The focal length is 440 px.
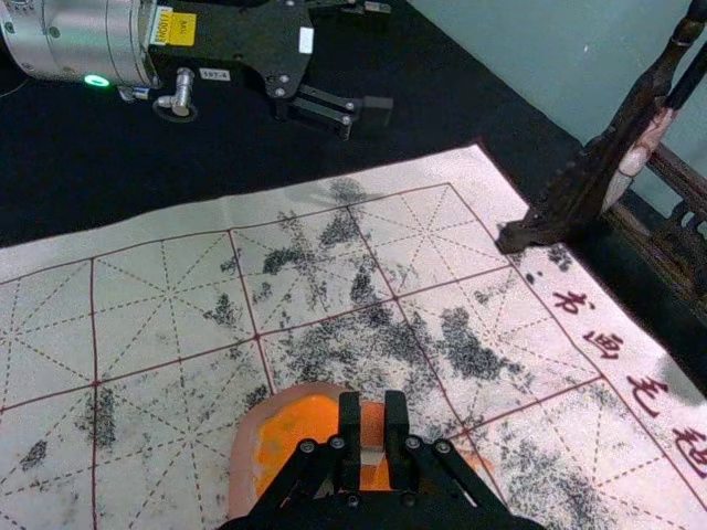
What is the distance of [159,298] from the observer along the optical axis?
296mm

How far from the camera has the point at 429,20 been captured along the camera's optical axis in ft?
2.01

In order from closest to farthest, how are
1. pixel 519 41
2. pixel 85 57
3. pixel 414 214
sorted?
1. pixel 85 57
2. pixel 414 214
3. pixel 519 41

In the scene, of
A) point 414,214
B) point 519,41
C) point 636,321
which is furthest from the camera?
point 519,41

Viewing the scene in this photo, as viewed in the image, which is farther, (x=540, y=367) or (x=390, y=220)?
(x=390, y=220)

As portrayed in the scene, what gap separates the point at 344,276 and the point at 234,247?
3.39 inches

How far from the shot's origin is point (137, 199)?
355 mm

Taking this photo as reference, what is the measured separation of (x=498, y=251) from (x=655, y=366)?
12.6 cm

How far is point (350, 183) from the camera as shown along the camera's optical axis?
0.38 metres

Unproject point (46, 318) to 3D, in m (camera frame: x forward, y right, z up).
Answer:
(0.283, -0.200, -0.035)

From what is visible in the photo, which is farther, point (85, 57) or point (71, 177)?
point (71, 177)

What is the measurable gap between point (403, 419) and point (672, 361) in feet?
0.76

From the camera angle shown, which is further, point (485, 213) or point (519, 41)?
point (519, 41)

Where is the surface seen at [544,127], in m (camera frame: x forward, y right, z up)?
(0.448, 0.200, 0.143)

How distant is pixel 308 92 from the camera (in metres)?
0.26

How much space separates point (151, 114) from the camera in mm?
430

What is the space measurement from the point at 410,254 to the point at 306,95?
140 millimetres

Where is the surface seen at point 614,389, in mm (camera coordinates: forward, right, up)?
(266, 163, -77)

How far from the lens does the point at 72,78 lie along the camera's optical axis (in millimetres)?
261

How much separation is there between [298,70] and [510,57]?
341 mm

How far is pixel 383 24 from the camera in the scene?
0.29m

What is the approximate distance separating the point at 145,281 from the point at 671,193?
0.42 meters

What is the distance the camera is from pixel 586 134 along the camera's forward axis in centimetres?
42.3
